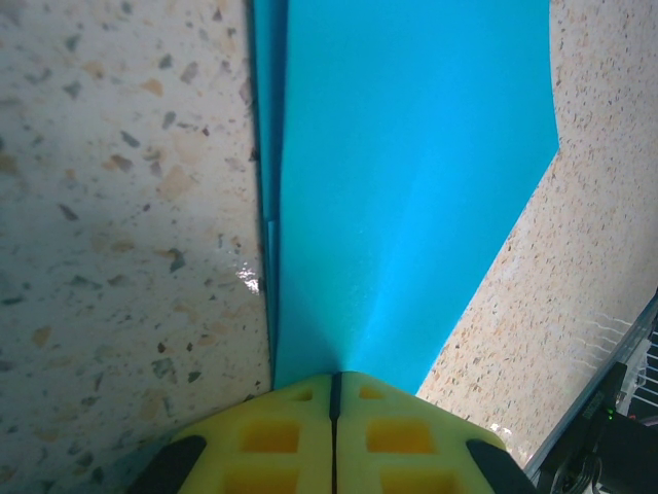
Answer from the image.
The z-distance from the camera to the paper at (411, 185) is 9.5 cm.
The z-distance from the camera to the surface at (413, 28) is 8.0 cm.
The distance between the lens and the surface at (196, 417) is 7.1 cm.
